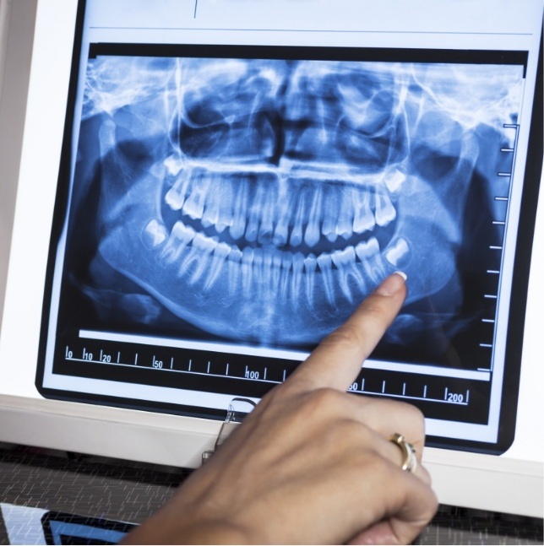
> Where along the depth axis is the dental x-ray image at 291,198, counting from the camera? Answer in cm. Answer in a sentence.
That's 60.9 cm.
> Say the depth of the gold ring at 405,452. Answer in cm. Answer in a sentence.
I'd say 44.5 cm.
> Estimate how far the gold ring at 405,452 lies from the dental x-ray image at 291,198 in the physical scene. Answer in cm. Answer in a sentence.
They're about 20.4 cm apart.
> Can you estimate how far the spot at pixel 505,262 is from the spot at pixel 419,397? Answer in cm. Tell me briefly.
Approximately 8.4 cm.
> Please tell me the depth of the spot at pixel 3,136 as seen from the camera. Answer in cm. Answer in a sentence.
The depth is 67.4 cm.
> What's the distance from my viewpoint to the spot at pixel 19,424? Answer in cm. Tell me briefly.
64.3 cm or so.
